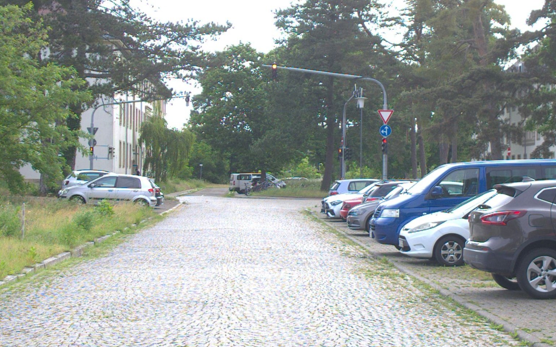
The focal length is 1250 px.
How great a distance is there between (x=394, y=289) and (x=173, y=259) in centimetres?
585

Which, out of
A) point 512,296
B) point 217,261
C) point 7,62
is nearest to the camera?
point 512,296

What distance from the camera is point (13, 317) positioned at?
43.7 ft

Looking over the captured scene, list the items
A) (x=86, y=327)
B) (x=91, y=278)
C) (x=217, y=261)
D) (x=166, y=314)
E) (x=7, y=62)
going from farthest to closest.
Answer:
(x=7, y=62) > (x=217, y=261) > (x=91, y=278) > (x=166, y=314) > (x=86, y=327)

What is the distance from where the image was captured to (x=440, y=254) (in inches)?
897

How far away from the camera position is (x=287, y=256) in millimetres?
23746

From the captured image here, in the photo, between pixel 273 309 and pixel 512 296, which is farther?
pixel 512 296

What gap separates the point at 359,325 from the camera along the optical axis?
12.8 metres

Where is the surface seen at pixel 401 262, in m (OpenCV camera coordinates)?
(2.34, 1.67, 23.60)

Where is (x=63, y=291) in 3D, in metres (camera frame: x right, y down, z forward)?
(-2.82, 1.54, 16.34)

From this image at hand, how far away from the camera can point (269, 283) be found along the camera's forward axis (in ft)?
57.4

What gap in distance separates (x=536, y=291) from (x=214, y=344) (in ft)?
21.1

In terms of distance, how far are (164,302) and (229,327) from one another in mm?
2349

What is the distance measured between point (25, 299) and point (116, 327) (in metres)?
3.58

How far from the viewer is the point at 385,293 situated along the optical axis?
1675 centimetres

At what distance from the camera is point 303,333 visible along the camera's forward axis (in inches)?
477

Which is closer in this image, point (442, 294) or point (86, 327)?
point (86, 327)

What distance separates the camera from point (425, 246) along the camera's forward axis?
22888 mm

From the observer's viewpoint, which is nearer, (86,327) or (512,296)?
(86,327)

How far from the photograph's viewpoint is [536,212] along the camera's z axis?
16412 millimetres

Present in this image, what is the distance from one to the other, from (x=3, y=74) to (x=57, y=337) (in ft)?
114

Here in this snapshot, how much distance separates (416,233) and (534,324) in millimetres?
9428

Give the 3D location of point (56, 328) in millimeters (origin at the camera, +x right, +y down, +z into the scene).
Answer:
(-2192, 1526, 12287)
